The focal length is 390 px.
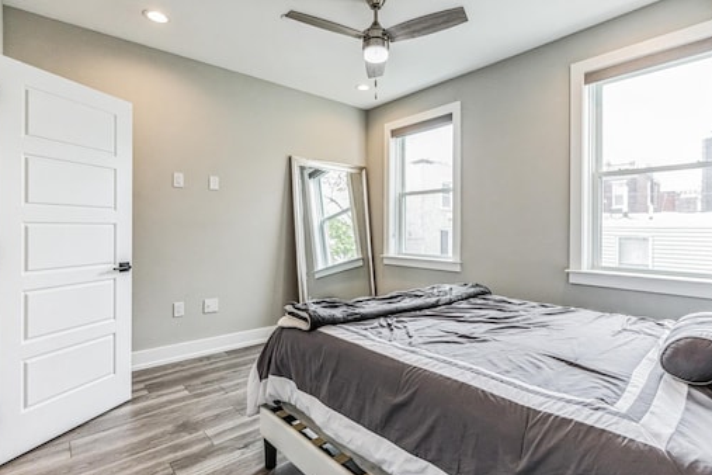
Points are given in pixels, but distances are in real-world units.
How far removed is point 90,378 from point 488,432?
2494mm

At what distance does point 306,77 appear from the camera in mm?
3825

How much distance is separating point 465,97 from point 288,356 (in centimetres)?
291

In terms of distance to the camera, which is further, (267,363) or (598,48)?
(598,48)

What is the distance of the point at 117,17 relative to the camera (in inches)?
110

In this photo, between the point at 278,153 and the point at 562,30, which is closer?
the point at 562,30

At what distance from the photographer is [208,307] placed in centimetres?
366

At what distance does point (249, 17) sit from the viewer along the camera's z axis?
2.74 m

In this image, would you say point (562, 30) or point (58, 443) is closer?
point (58, 443)

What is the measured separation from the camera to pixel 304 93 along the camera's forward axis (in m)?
4.23

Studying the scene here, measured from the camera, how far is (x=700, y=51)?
2244 millimetres

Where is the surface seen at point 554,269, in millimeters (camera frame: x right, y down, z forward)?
(1553, 243, 2988)

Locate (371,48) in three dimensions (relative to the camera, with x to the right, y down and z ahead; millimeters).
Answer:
(97, -1134, 2285)

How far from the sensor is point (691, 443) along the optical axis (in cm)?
86

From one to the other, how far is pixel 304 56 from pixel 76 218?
2114mm

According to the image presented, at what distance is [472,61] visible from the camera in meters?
3.34

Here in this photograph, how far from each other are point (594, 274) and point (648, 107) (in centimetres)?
121

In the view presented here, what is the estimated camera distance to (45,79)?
7.48 ft

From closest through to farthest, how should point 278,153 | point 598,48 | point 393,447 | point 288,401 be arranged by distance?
point 393,447, point 288,401, point 598,48, point 278,153

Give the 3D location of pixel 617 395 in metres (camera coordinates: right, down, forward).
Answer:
(0.76, 0.45, 1.11)

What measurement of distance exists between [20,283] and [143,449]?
1.10 meters

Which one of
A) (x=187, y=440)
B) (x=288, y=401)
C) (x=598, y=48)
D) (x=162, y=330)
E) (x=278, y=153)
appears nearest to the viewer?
(x=288, y=401)

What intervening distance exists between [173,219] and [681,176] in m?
3.85
